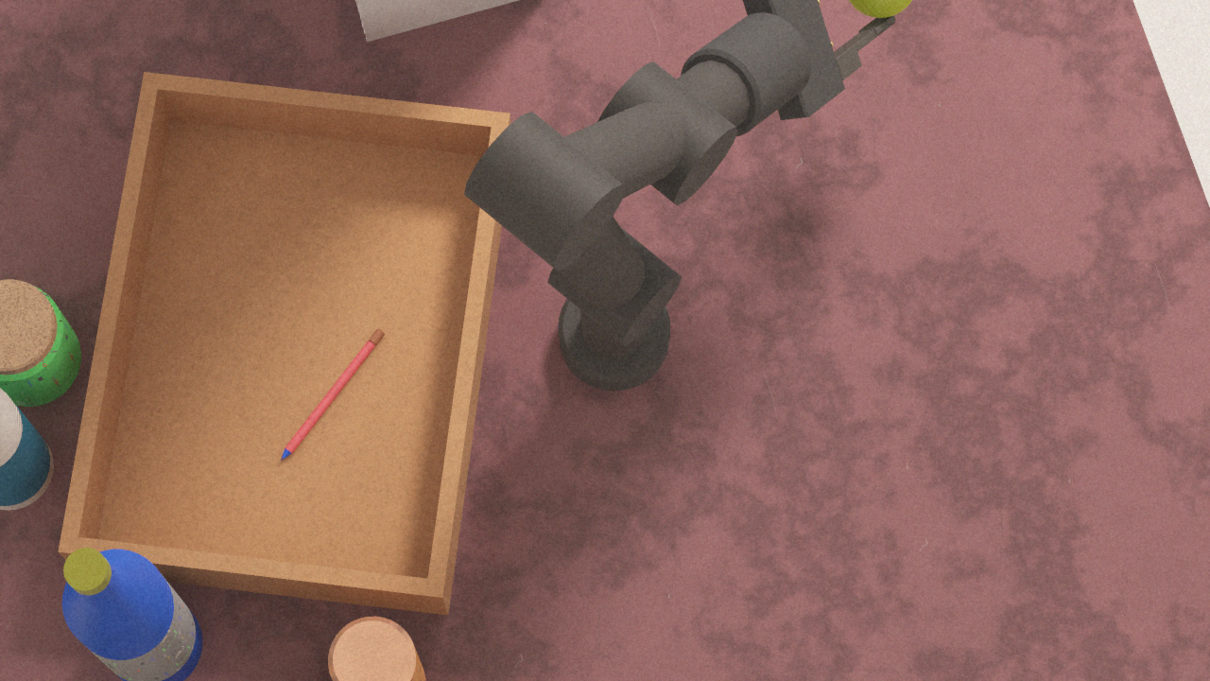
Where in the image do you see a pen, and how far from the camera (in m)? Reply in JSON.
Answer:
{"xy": [333, 392], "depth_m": 2.217}

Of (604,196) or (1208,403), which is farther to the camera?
(1208,403)

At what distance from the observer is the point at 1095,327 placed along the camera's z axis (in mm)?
2243

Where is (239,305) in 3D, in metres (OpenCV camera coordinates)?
(-0.300, -0.029, 2.245)

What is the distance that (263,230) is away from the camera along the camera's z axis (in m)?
2.263

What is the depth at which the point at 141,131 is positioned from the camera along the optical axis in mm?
2211

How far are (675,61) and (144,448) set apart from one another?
0.547 metres

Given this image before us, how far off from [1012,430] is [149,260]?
0.720 metres

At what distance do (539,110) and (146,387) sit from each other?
399mm

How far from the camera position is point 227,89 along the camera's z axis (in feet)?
7.286

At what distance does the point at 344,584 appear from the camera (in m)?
2.108

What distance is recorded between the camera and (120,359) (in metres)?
2.199

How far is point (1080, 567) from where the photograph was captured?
218.7 cm

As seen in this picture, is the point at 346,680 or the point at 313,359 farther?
the point at 313,359

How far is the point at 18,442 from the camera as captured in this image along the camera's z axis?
6.842 ft

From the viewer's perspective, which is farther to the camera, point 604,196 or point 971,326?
point 971,326

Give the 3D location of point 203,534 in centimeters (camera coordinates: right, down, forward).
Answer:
(-32.1, 15.6, 219.2)

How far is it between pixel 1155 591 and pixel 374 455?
63.5cm
